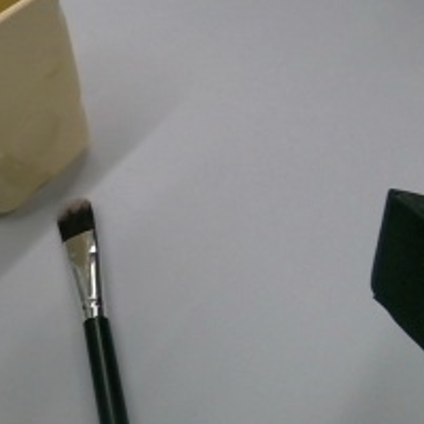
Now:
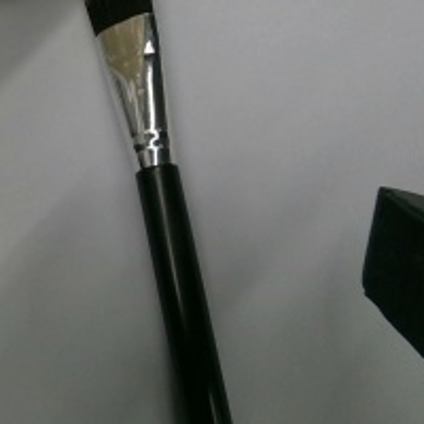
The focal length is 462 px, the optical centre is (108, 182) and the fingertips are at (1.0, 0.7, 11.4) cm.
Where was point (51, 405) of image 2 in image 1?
out of view
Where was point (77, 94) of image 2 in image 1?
[50, 277]
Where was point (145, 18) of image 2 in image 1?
[90, 233]
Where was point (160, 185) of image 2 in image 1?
[98, 329]
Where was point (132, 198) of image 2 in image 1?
[80, 339]
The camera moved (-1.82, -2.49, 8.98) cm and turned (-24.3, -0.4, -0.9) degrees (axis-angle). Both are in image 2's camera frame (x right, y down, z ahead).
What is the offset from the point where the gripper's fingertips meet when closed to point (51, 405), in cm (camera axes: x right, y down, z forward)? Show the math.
Same point in image 1: out of view, so can't triangulate
Estimated depth ≈ 12.2 cm
Right of the camera = (x - centre x) × depth / focal length = (51 - 108) × 12.2 / 462 = -1.5 cm
Down from the camera = (y - centre y) × depth / focal length = (405 - 182) × 12.2 / 462 = 5.9 cm
From the fingertips = (right, down, depth) - fingertips = (-1.5, 5.9, 12.2) - (1.0, 0.7, 11.4) = (-2.5, 5.2, 0.8) cm
Between the fingers? no
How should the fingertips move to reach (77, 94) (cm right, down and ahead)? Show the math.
Same point in image 1: (50, 277)
Lens distortion: small
Without the rotation = (50, 277) rotated by (24.3, 0.4, 0.9) degrees = (53, 77)
Parallax in x = 53 - 77 = -24 px
Pixels from centre = 53 - 108 = -55 px
Depth = (focal length × move right - pixels from centre × move ahead) / parallax = (462 × (-1.82) - (-55) × 8.98) / (-24) = (-840.84 - (-493.9)) / (-24) = -346.94 / (-24) = 14.5 cm
Right of the camera = (x - centre x) × depth / focal length = (77 - 108) × 14.5 / 462 = -1.0 cm
Down from the camera = (y - centre y) × depth / focal length = (94 - 182) × 14.5 / 462 = -2.8 cm
From the fingertips = (right, down, depth) - fingertips = (-1.0, -2.8, 14.5) - (1.0, 0.7, 11.4) = (-2.0, -3.5, 3.1) cm
Between the fingers? no
